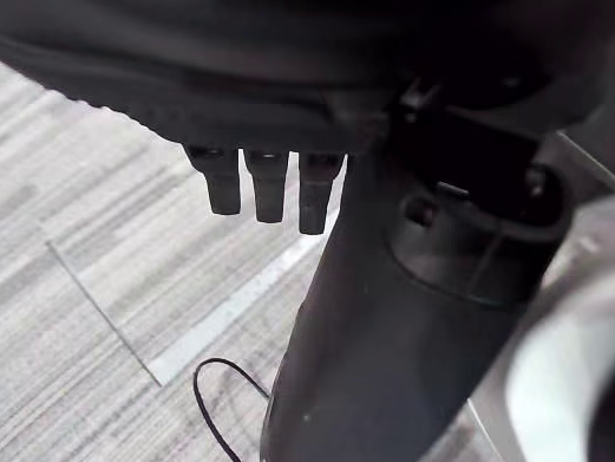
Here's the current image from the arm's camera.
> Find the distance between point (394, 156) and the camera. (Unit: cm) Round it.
7
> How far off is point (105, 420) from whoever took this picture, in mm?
513
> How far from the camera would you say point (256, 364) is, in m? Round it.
0.54
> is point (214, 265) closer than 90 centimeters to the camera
yes
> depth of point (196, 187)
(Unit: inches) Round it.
25
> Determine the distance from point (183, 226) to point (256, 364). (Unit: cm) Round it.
26
